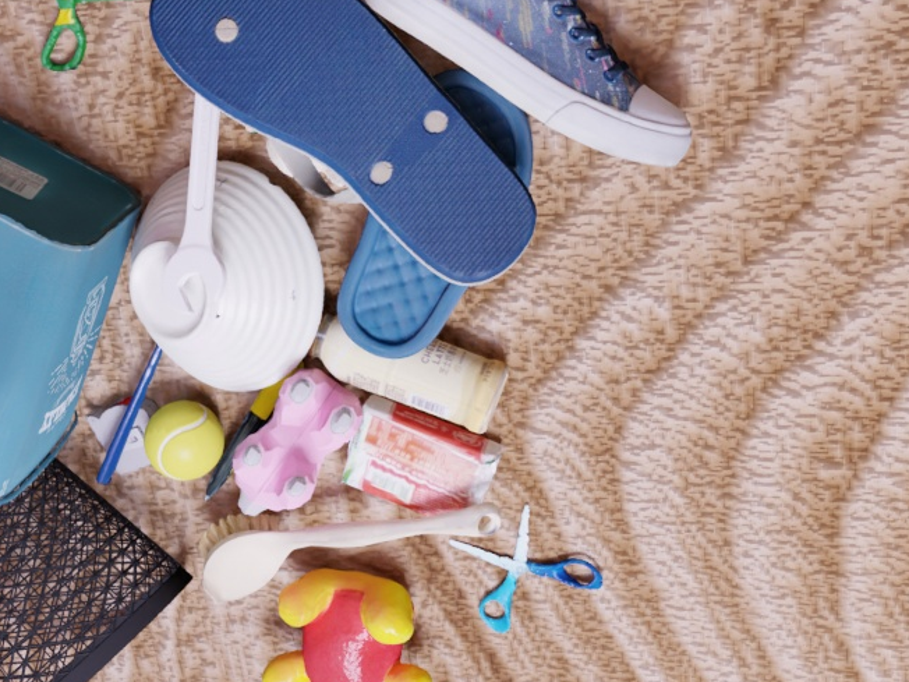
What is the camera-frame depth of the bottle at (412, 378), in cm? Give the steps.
Edges: (321, 333), (499, 401)
Actual span across the line of sight ≈ 14.4 cm
Apparent span = √((499 − 321)² + (401 − 333)²) = 191 px
Focal length ≈ 1280 px
Distance from the camera = focal length × actual span / apparent span = 1280 × 14.4 / 191 = 96.5 cm
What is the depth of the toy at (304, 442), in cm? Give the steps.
Edges: (339, 382), (244, 513)
Actual span across the line of sight ≈ 12.6 cm
Apparent span = √((339 − 244)² + (513 − 382)²) = 162 px
Distance from the camera = focal length × actual span / apparent span = 1280 × 12.6 / 162 = 99.6 cm
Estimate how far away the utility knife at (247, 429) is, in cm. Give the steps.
Edges: (282, 377), (205, 499)
Actual span across the line of sight ≈ 11.9 cm
Apparent span = √((282 − 205)² + (499 − 377)²) = 144 px
Distance from the camera = focal length × actual span / apparent span = 1280 × 11.9 / 144 = 105.8 cm
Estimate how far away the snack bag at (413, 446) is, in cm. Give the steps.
Edges: (350, 441), (487, 492)
Actual span across the line of sight ≈ 11.6 cm
Apparent span = √((487 − 350)² + (492 − 441)²) = 146 px
Distance from the camera = focal length × actual span / apparent span = 1280 × 11.6 / 146 = 101.7 cm
